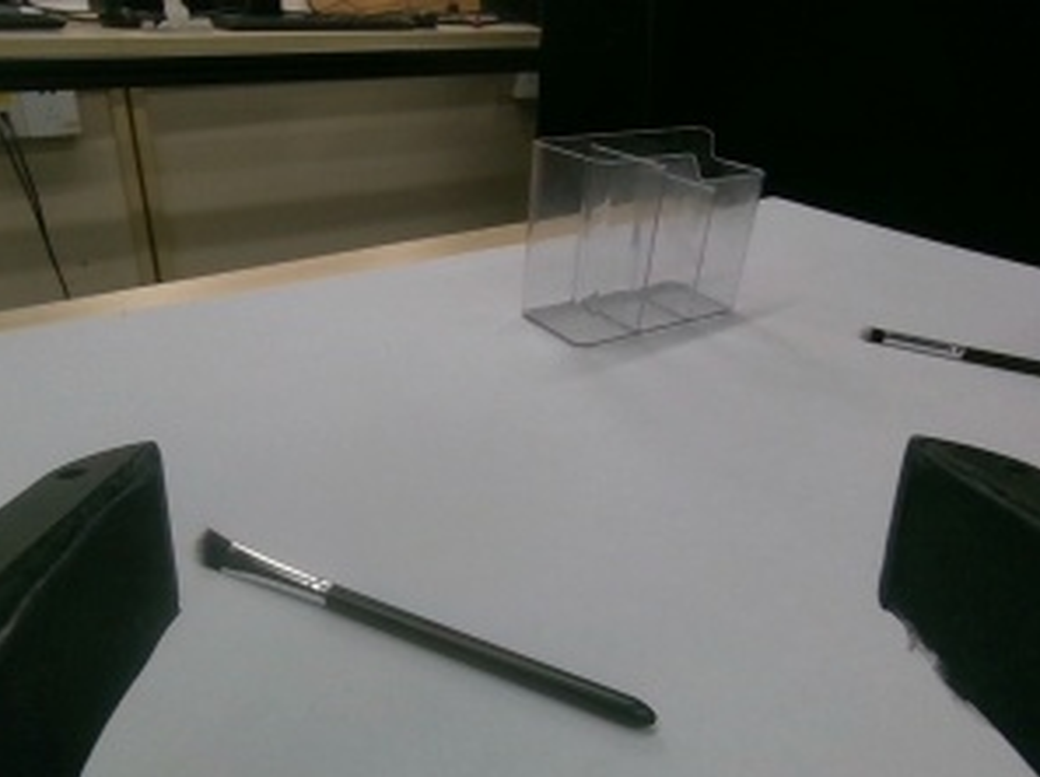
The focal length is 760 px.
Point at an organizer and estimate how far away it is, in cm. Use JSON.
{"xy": [639, 229], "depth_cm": 39.5}
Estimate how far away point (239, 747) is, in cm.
19.9
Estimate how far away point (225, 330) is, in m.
0.42
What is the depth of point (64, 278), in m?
1.43
